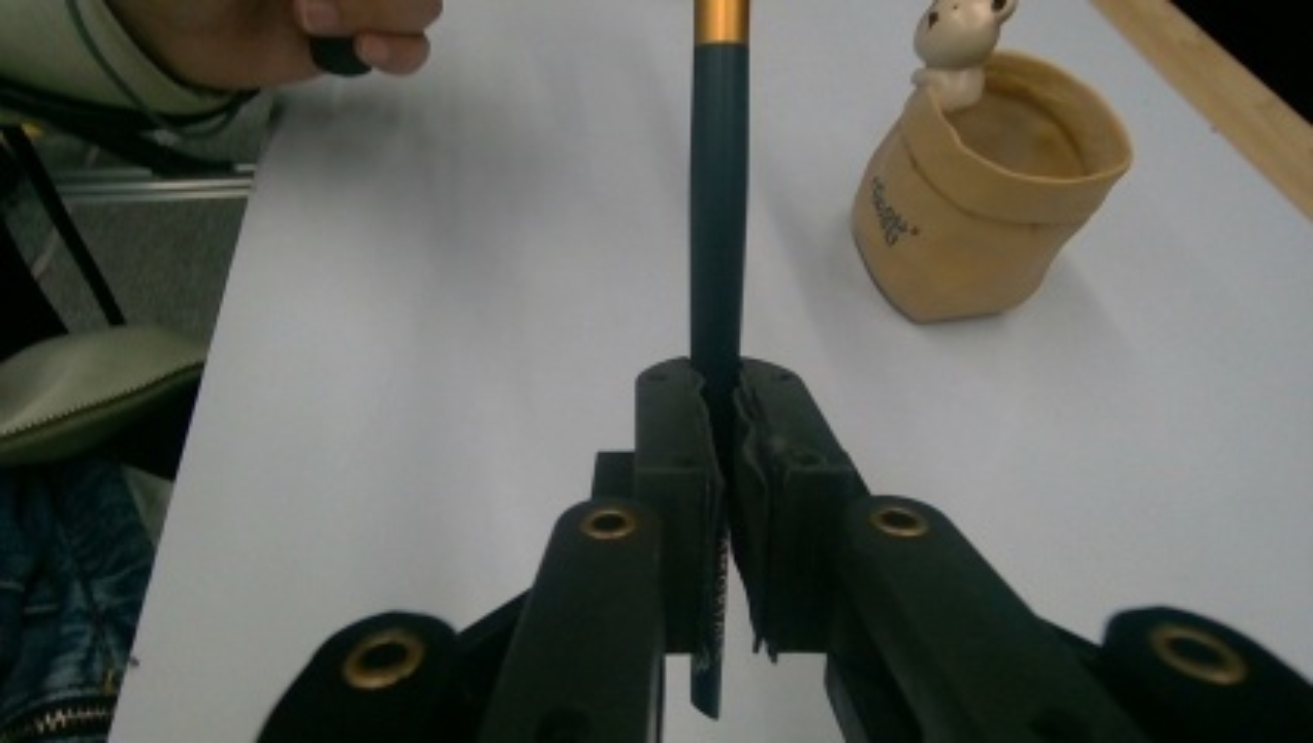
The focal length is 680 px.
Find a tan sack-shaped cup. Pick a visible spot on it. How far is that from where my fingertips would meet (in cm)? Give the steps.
Where the fingertips would meet: pixel (708, 410), depth ≈ 11.2 cm
Tan sack-shaped cup: pixel (992, 178), depth ≈ 21.7 cm
Forward = object depth - fingertip depth = 21.7 - 11.2 = 10.5 cm
Right of the fingertips ≈ 10.0 cm
Down from the fingertips ≈ -6.9 cm
Total distance = sqrt(forward^2 + right^2 + down^2) = sqrt(10.5^2 + 10.0^2 + (-6.9)^2) = 16.1 cm
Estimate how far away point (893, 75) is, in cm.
37.9
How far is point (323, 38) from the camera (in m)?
0.252
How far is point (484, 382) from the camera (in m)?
0.245
